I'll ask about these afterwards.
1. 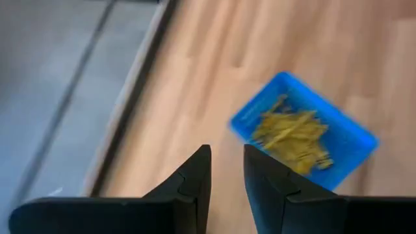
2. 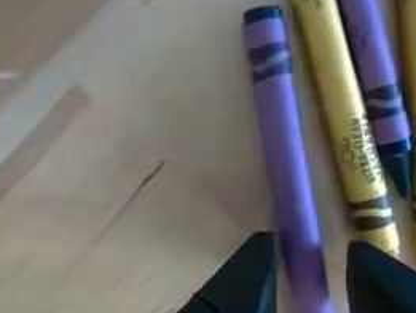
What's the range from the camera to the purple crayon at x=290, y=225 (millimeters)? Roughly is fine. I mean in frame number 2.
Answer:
107
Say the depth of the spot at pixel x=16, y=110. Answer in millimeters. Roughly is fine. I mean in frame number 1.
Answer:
1779
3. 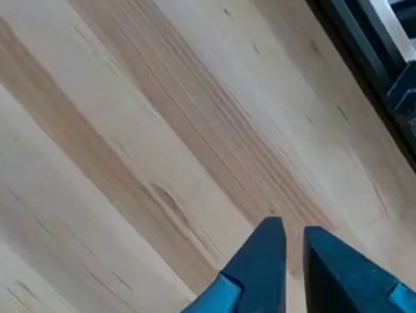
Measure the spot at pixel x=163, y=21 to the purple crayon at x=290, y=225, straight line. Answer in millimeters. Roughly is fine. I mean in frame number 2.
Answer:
50
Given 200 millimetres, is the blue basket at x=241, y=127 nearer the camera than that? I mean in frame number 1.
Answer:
no
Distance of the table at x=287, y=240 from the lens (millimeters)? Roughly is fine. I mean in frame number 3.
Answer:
91
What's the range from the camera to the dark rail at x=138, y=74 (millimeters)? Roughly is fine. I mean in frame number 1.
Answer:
429
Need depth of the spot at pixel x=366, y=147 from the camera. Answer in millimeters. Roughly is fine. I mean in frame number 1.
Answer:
259
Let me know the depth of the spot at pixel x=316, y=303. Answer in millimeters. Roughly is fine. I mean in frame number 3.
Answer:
88
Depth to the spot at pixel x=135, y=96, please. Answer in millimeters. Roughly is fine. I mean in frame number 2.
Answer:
110
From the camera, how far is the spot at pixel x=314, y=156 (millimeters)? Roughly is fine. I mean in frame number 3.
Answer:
245
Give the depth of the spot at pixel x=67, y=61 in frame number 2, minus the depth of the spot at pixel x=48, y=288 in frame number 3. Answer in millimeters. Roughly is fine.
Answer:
-105
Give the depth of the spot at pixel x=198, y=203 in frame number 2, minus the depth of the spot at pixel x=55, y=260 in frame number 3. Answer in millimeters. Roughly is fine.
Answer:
-103
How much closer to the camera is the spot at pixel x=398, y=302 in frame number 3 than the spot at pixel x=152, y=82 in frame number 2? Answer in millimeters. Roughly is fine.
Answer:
45
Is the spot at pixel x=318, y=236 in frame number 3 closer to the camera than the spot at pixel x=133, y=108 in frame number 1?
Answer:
yes
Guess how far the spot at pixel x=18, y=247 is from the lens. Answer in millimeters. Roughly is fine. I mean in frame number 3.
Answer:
209
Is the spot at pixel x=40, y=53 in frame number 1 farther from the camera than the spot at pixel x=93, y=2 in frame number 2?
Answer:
yes
